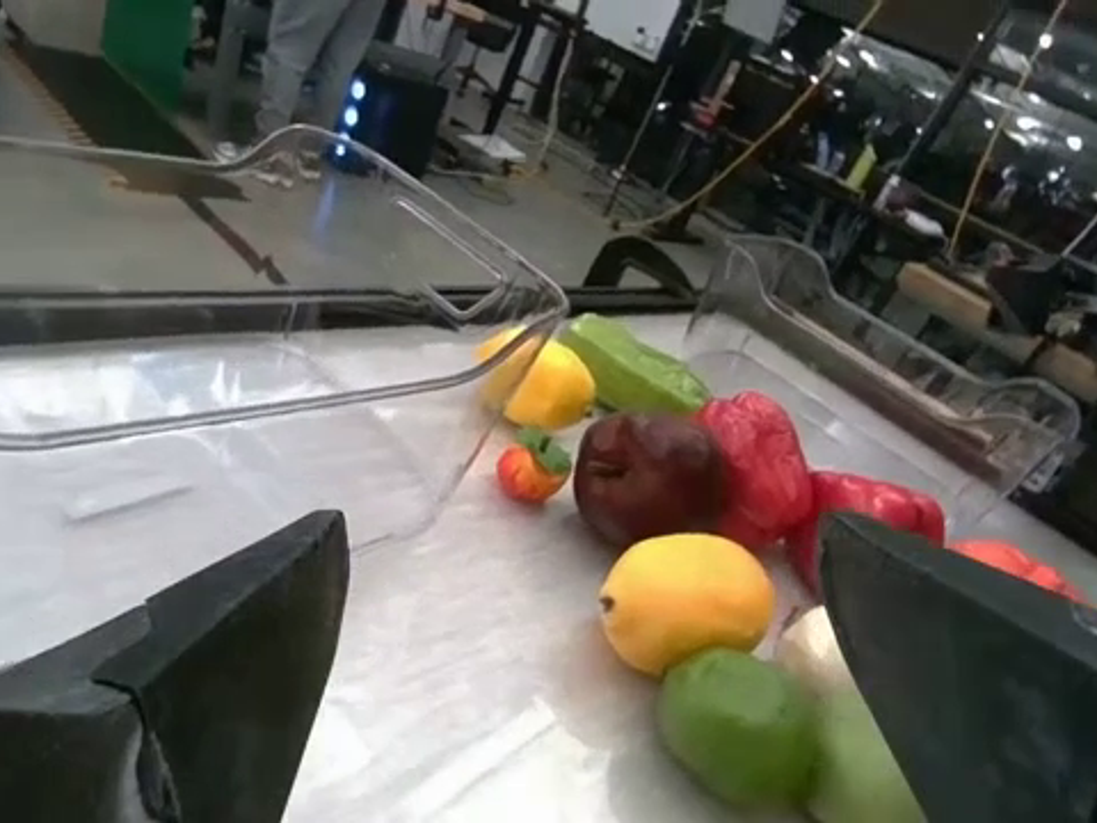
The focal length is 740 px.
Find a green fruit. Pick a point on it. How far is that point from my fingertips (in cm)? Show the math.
Where the fingertips would meet: at (583, 549), depth: about 11.0 cm
Green fruit: at (739, 716), depth: about 24.3 cm
Forward = object depth - fingertip depth = 24.3 - 11.0 = 13.3 cm
Right of the fingertips: about 6.4 cm
Down from the fingertips: about 7.9 cm
Total distance = sqrt(forward^2 + right^2 + down^2) = sqrt(13.3^2 + 6.4^2 + 7.9^2) = 16.7 cm
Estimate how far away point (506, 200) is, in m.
3.915
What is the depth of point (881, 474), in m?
0.574
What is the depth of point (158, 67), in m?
3.063
